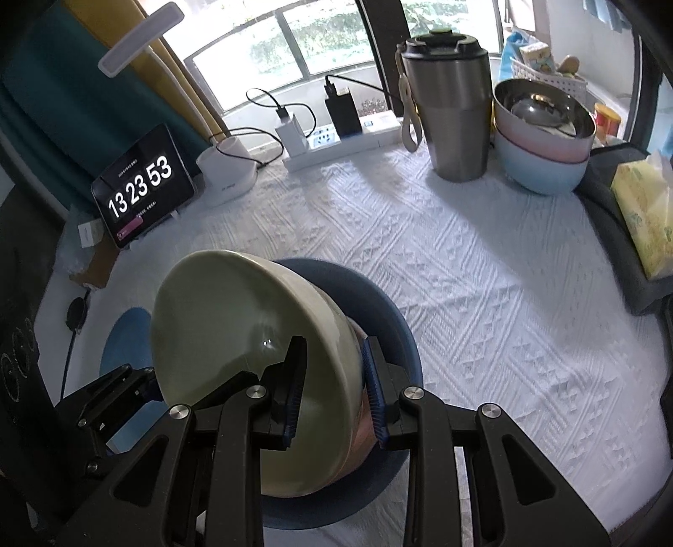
1. Give me the depth of the power strip @ (337, 139). Measure in millimeters.
345 mm.
2. What is the depth value of the green bowl @ (236, 320)? Measure in millimeters.
150 mm.
3. Which is closer to the camera if you compare the steel tumbler @ (454, 101) and the dark blue plate @ (387, 307)?
The dark blue plate.
4. What depth would a depth sensor at the camera report for the white holder @ (227, 173)? Measure in millimeters.
391 mm.
5. What's the distance from my viewpoint to the clock tablet @ (143, 185)? Measure in millimeters.
393 mm.
6. Find the distance between the white textured cloth @ (484, 274) and the camera. Measure in millimeters.
201 mm.
7. Estimate the distance between the camera and the point at (293, 474). Measure in millimeters.
91 mm.
